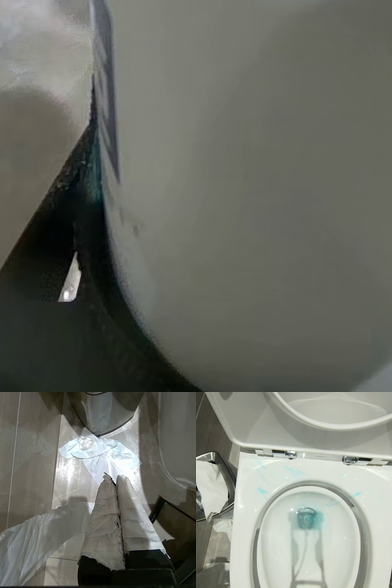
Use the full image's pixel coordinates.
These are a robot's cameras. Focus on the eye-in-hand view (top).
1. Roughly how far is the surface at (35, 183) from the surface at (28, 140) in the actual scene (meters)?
0.020 meters
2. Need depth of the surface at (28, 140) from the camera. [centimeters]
27.1 centimeters
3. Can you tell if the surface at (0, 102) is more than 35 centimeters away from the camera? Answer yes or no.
no
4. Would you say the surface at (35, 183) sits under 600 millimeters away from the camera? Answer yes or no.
yes
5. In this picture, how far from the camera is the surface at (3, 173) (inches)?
10.5 inches
